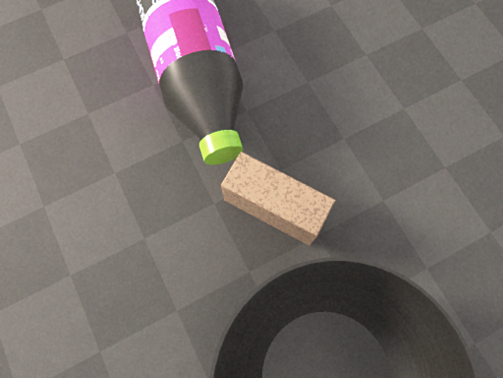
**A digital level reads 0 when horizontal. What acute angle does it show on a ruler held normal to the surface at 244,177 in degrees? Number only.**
90

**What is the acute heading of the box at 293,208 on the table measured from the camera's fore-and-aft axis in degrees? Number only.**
62

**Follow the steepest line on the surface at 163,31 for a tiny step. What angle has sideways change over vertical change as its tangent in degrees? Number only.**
59

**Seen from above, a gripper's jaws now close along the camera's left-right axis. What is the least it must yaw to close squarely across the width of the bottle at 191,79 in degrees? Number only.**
18

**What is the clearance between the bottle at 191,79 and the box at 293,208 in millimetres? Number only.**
4

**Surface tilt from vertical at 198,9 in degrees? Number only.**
63

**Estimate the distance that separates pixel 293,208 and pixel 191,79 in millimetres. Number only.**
115

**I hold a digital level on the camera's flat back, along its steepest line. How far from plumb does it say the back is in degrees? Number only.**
73

